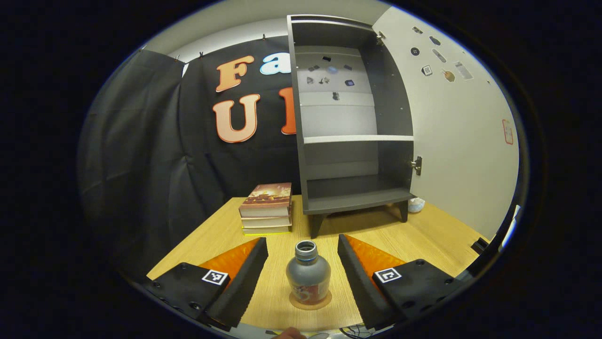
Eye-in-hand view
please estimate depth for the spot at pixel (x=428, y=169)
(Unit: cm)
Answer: approximately 31.8cm
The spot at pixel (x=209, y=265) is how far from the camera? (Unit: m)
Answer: approximately 0.076m
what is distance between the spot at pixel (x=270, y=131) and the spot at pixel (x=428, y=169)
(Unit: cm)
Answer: approximately 79.0cm
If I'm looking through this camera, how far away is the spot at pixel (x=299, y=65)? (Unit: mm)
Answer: approximately 586mm
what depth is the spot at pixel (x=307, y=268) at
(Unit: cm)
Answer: approximately 18.0cm
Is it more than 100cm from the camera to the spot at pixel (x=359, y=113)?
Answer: no
